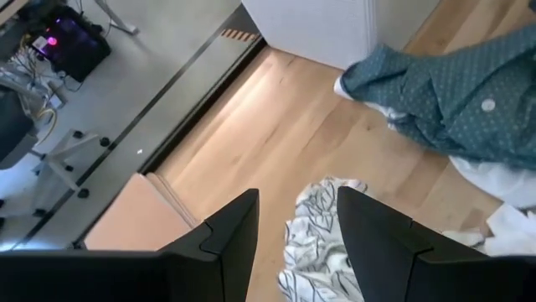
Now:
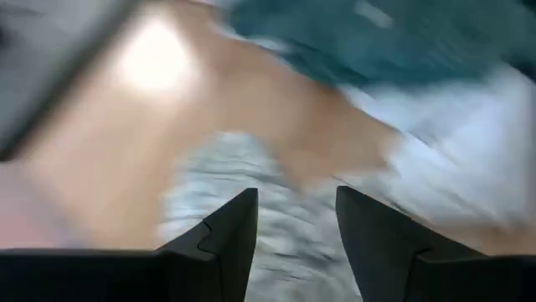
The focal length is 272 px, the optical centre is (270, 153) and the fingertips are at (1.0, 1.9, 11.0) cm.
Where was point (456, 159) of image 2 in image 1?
out of view
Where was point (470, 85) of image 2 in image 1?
out of view
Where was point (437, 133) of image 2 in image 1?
out of view
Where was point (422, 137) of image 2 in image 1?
[527, 212]
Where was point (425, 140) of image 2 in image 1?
[527, 213]
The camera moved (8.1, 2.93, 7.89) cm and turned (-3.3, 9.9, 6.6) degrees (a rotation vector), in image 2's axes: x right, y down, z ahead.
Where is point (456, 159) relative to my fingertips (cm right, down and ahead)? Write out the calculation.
In image 1: out of view, so can't triangulate
Depth by eye ≈ 21.9 cm
Right of the camera = (x − centre x) × depth / focal length = (456 − 270) × 21.9 / 272 = 15.0 cm
Down from the camera = (y − centre y) × depth / focal length = (159 − 153) × 21.9 / 272 = 0.5 cm
From the fingertips = (right, down, depth) − fingertips = (15.0, 0.5, 21.9) − (1.0, 1.9, 11.0) = (14.0, -1.4, 10.9) cm
Between the fingers? no
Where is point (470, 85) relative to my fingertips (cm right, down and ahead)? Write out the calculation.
In image 1: out of view, so can't triangulate
Depth by eye ≈ 22.4 cm
Right of the camera ≈ 16.7 cm
Down from the camera ≈ -5.7 cm
From the fingertips = (right, down, depth) − fingertips = (16.7, -5.7, 22.4) − (1.0, 1.9, 11.0) = (15.7, -7.6, 11.4) cm
Between the fingers? no
